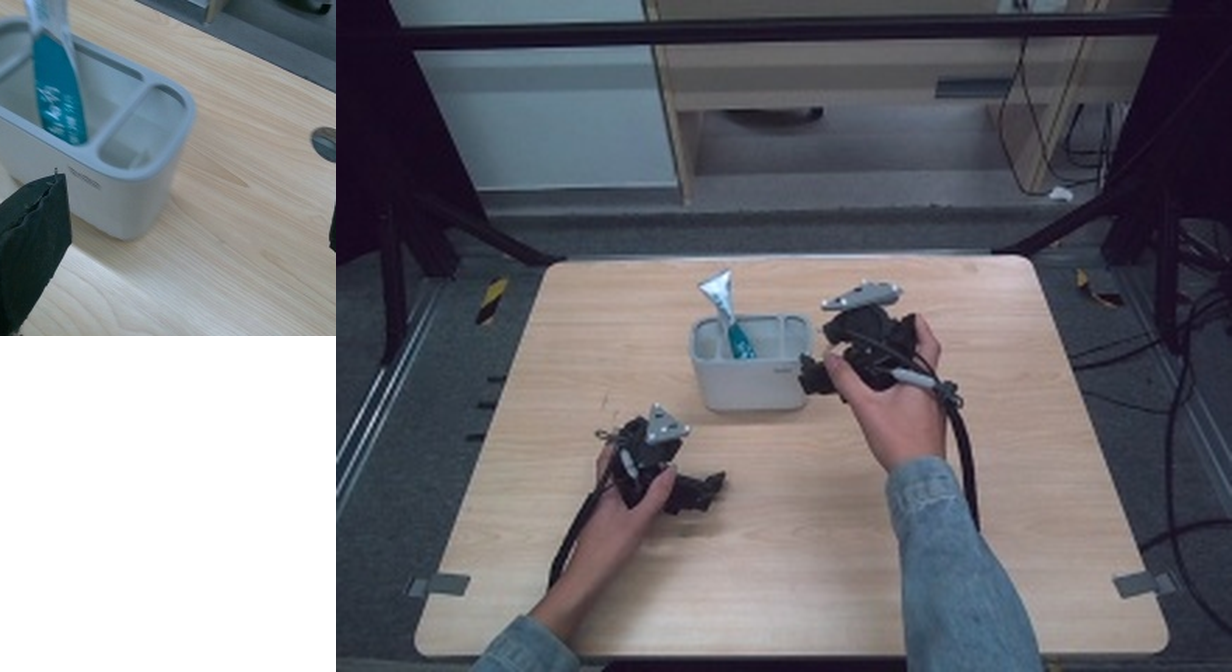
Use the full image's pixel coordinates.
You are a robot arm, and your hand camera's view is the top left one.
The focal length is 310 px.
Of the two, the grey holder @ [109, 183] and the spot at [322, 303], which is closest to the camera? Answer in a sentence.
In the comparison between the grey holder @ [109, 183] and the spot at [322, 303], the closer to the camera is the grey holder @ [109, 183].
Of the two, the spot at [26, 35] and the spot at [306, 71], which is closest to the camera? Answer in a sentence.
In the comparison between the spot at [26, 35] and the spot at [306, 71], the closer to the camera is the spot at [26, 35].
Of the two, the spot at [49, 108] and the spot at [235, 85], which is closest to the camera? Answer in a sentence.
In the comparison between the spot at [49, 108] and the spot at [235, 85], the closer to the camera is the spot at [49, 108].
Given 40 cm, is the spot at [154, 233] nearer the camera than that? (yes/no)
Yes
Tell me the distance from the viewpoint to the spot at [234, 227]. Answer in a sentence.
Seen from the camera, the spot at [234, 227] lies at a depth of 26.6 cm.
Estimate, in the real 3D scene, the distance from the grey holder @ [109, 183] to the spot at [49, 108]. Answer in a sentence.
Taking depth into account, the grey holder @ [109, 183] and the spot at [49, 108] are 7.5 cm apart.
